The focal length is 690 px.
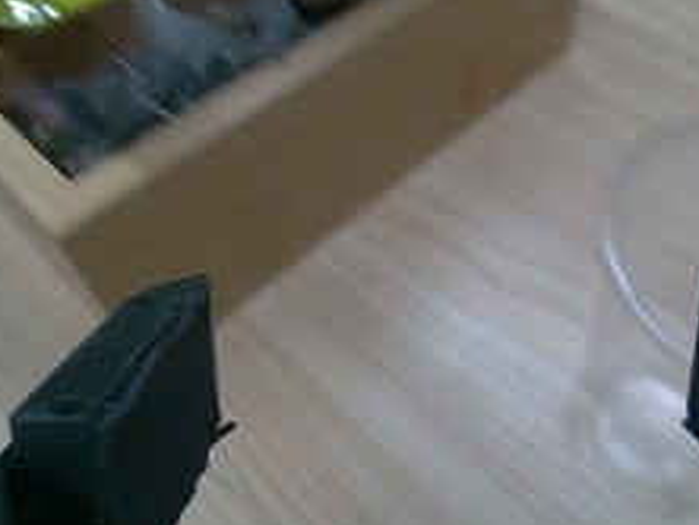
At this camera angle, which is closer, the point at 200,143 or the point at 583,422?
the point at 200,143

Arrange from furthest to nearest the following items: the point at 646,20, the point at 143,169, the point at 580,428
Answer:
1. the point at 646,20
2. the point at 580,428
3. the point at 143,169

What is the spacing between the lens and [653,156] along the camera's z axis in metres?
0.269

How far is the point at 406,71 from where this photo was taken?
0.231 metres

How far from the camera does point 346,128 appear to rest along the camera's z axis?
225mm

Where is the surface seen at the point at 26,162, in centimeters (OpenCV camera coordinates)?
(-8.3, -2.6, 18.3)

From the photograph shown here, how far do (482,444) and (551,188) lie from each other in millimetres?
109

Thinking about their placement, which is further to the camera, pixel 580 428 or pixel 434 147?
pixel 434 147

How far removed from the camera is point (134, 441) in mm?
70

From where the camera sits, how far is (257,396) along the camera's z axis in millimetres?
221

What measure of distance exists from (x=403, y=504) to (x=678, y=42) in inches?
9.69

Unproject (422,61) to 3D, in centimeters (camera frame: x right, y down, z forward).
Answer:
(2.5, -6.8, 23.3)

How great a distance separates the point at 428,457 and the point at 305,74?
11.8cm

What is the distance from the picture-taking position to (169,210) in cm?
19.0

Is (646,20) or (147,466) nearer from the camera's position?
(147,466)

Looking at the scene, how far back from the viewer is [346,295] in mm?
240

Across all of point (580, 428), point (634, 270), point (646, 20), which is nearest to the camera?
point (580, 428)

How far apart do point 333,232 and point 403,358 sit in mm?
58

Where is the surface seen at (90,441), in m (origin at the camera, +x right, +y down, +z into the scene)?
(-0.023, 0.016, 0.064)

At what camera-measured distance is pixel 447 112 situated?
265 millimetres

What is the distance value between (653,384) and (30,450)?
19.4 centimetres

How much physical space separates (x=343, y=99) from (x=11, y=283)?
0.139m

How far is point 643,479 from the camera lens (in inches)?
7.64
